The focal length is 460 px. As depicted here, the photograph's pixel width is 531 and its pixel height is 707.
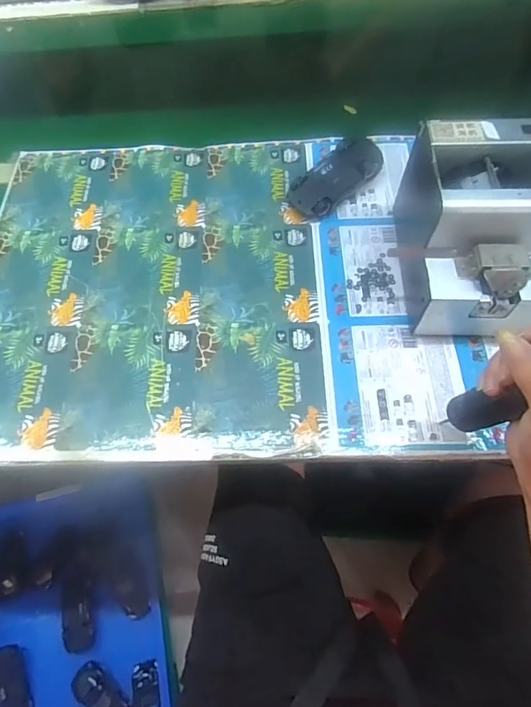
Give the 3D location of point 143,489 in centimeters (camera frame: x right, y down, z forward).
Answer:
(-27.6, 30.2, 105.6)

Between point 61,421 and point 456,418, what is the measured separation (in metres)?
0.391

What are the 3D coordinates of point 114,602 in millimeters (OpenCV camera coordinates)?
(-315, 513, 995)

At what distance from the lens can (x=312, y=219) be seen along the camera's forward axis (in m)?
0.595

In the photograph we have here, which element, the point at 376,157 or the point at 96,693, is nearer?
the point at 376,157

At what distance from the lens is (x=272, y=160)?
25.45 inches

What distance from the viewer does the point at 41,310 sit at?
1.786 ft

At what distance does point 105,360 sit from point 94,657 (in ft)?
2.490

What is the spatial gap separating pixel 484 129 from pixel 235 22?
725 mm

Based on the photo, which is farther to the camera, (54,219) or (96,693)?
(96,693)

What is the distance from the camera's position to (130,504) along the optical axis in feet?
3.424

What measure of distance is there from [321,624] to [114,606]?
0.631 meters

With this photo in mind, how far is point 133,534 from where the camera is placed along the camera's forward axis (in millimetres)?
1030

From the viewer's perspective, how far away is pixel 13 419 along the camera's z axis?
48.6 cm

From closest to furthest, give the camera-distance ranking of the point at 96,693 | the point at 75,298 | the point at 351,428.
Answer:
the point at 351,428 < the point at 75,298 < the point at 96,693

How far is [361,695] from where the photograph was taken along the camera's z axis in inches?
19.18

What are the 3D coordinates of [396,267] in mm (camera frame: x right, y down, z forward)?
(157, -105, 561)

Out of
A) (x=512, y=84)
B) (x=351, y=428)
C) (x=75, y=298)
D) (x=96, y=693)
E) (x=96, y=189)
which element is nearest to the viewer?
(x=351, y=428)

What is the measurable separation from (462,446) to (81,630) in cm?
89.7

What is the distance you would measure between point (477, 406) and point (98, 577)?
0.919 meters

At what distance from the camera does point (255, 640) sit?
1.681 ft

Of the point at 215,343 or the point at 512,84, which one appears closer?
the point at 215,343

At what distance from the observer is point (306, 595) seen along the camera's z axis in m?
0.541
